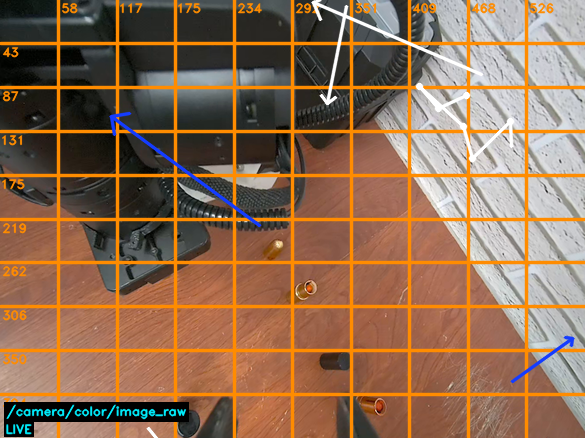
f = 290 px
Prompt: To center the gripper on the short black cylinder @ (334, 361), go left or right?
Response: right

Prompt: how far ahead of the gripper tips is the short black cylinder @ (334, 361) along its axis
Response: 19.9 centimetres

